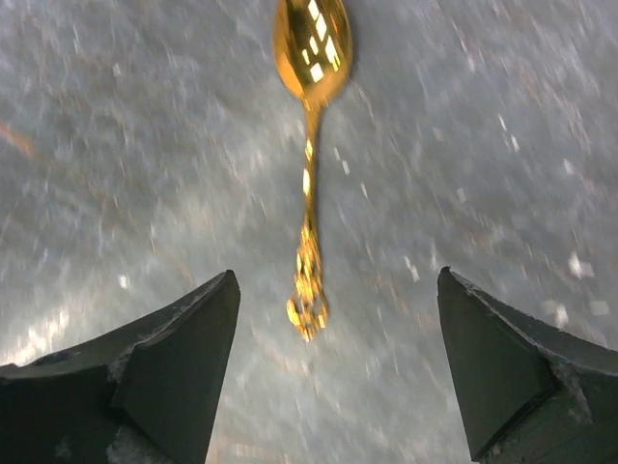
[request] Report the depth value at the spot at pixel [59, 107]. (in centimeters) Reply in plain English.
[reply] Roughly 21.9 cm from the viewpoint.
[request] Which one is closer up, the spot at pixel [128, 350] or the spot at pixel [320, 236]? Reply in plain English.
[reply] That's the spot at pixel [128, 350].
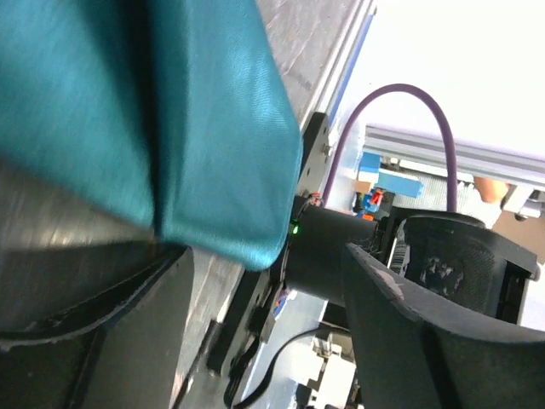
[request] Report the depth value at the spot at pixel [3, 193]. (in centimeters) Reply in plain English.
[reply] Roughly 7.3 cm from the viewpoint.
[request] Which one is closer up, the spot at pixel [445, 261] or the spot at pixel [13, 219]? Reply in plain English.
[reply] That's the spot at pixel [13, 219].
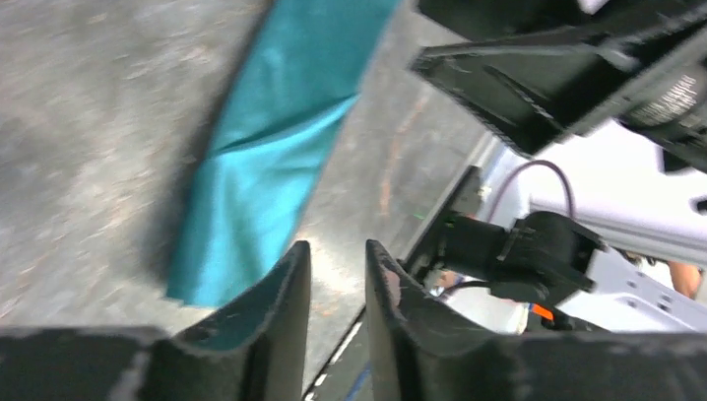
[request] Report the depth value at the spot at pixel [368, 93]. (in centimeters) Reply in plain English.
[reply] Roughly 32.8 cm from the viewpoint.
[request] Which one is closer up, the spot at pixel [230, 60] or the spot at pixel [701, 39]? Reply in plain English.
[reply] That's the spot at pixel [701, 39].
